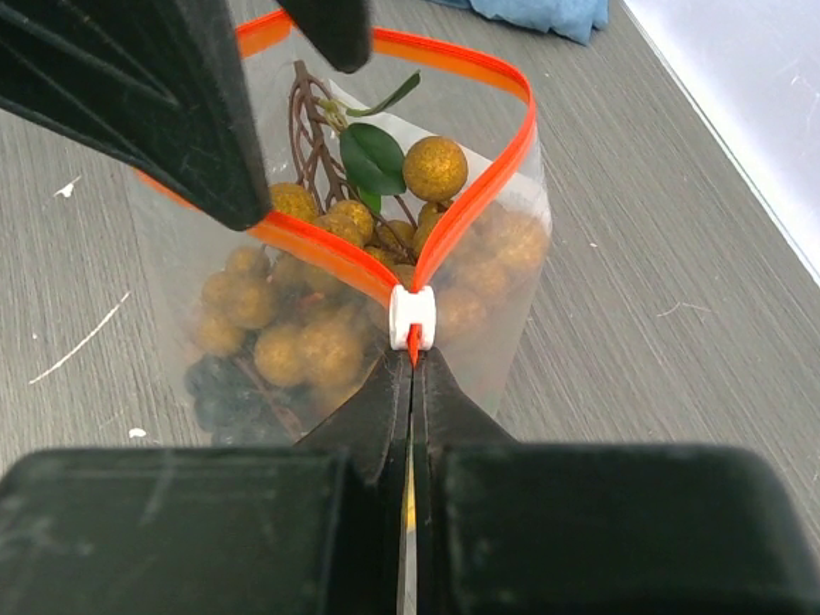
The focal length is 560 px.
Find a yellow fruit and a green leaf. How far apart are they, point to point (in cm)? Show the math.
Yellow fruit: at (435, 166), depth: about 22.7 cm
Green leaf: at (373, 156), depth: about 24.4 cm
Gap across the image: about 2.8 cm
Depth gap = 24.4 - 22.7 = 1.7 cm
Straight-line distance = sqrt(gap across the image^2 + depth gap^2) = sqrt(2.8^2 + 1.7^2) = 3.3 cm
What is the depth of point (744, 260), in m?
0.515
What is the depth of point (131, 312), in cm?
37.2
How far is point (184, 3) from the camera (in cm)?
9.1
